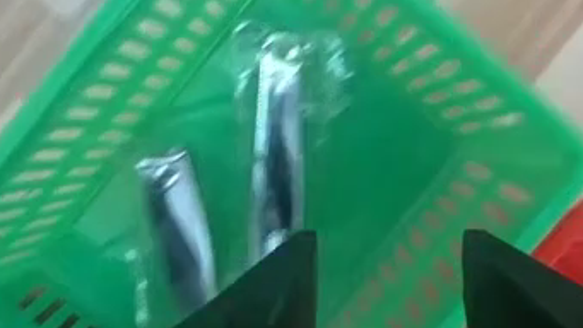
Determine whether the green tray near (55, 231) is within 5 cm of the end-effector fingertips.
no
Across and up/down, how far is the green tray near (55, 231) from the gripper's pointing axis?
10.1 cm left, 2.5 cm down
